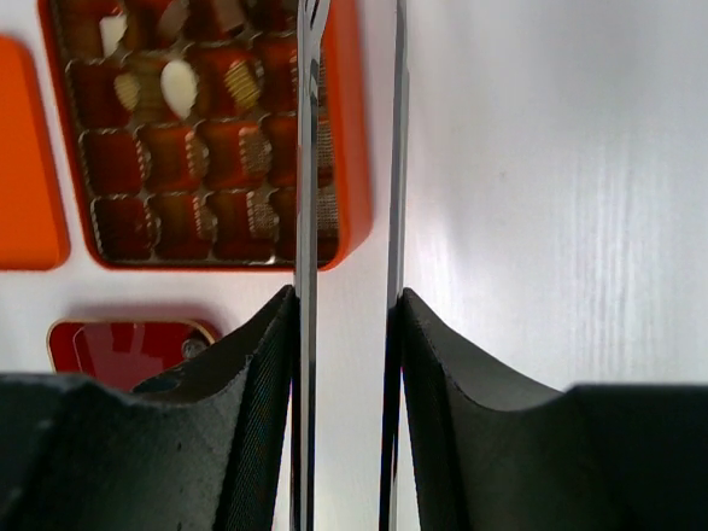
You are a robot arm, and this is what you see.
> Pushing it toward the image centre, which direction does the orange lid go: right or left?
right
> If I poke the orange lid on its right side, will it slide toward the centre of the photo?
no
> Does the left half of the photo contain less or more of the orange compartment box at (174, 47) than the right half?
more
